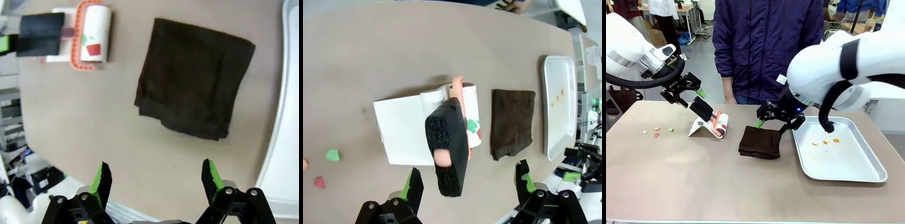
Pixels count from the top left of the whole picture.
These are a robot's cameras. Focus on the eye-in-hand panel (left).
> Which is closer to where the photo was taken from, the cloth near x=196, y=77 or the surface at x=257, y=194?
surface at x=257, y=194
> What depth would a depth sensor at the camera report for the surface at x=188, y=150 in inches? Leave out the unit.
11.0
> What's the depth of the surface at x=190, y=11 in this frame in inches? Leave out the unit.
9.1
